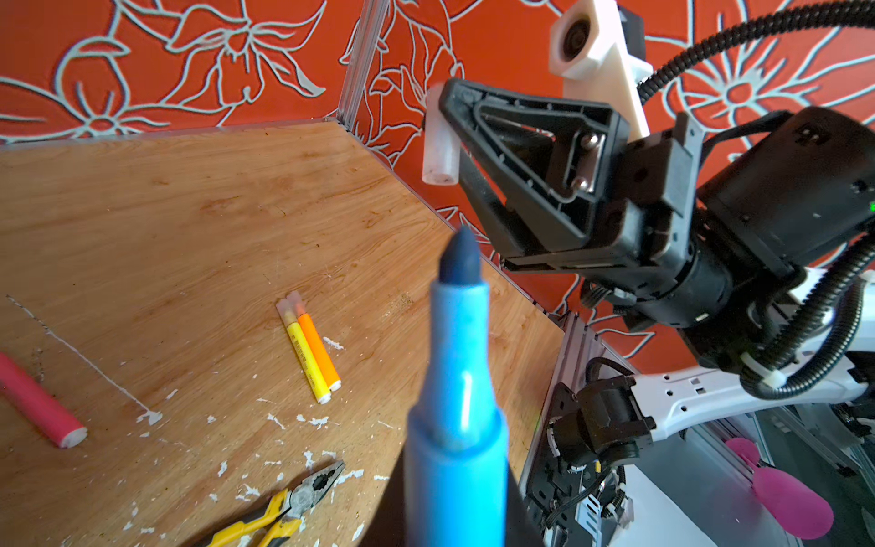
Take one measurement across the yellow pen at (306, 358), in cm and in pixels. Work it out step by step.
True size ≈ 13.5 cm
Edge pixels: (281, 300), (326, 402)
Size in pixels = √((326 − 281)² + (402 − 300)²) = 111 px
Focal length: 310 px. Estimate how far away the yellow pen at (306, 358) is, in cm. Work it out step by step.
Distance = focal length × true size / size in pixels = 310 × 13.5 / 111 = 37.7 cm
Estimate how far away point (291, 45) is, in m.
0.586
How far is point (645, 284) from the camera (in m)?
0.162
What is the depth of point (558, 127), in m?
0.143
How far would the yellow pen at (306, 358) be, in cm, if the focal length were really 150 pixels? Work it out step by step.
Distance = focal length × true size / size in pixels = 150 × 13.5 / 111 = 18.2 cm
